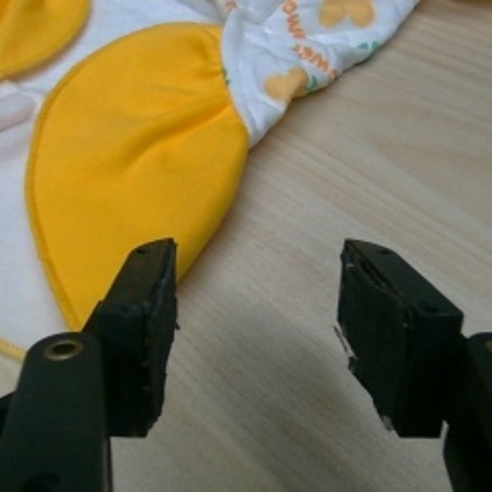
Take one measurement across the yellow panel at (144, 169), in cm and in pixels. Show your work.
True size ≈ 7.5 cm
Edges: (26, 200), (247, 144)
Size in the image = √((247 - 26)² + (200 - 144)²) = 228 px
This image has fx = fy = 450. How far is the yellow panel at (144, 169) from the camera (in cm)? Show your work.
Depth = focal length × true size / size in the image = 450 × 7.5 / 228 = 14.8 cm
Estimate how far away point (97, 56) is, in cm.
17.8
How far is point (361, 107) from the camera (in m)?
0.168
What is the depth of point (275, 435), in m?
0.113
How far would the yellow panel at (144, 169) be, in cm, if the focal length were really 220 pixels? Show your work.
Depth = focal length × true size / size in the image = 220 × 7.5 / 228 = 7.2 cm
